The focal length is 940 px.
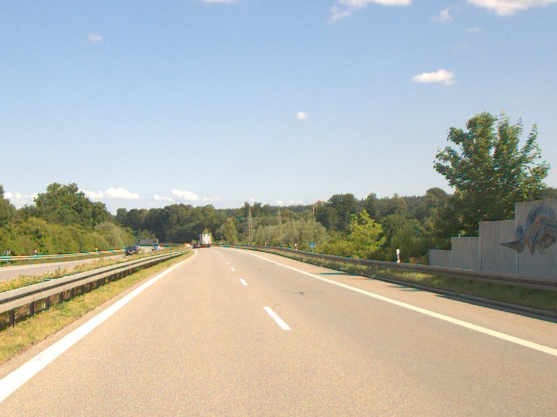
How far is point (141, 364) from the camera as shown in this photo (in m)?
11.7

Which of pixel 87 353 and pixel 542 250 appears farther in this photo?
pixel 542 250

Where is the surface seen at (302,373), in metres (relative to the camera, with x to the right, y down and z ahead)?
(0.28, 1.90, 11.33)

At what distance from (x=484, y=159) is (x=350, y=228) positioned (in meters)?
38.6

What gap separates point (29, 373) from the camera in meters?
10.7

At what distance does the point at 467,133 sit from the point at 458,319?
25.7 meters

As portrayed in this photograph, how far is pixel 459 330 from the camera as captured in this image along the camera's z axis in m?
17.2

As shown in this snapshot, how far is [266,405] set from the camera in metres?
8.87

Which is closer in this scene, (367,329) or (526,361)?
(526,361)

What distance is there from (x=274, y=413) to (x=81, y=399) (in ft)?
6.48

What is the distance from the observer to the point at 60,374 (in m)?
10.7

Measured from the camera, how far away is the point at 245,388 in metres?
9.90

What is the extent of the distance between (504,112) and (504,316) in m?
23.9

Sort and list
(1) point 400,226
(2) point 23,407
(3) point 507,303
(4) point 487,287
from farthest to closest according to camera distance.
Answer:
(1) point 400,226 → (4) point 487,287 → (3) point 507,303 → (2) point 23,407

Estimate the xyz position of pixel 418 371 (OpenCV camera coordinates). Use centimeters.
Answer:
(170, 190, 1153)

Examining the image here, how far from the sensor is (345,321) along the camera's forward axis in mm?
18687

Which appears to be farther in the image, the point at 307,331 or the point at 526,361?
the point at 307,331

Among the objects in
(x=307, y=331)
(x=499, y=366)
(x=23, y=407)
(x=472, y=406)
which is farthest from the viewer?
(x=307, y=331)

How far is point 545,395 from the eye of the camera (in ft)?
32.6

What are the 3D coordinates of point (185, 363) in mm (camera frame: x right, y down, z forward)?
(-1187, 1879, 11854)

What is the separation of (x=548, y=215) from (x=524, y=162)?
1528 cm

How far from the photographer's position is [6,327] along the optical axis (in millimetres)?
16468

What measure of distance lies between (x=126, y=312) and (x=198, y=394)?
36.3 feet
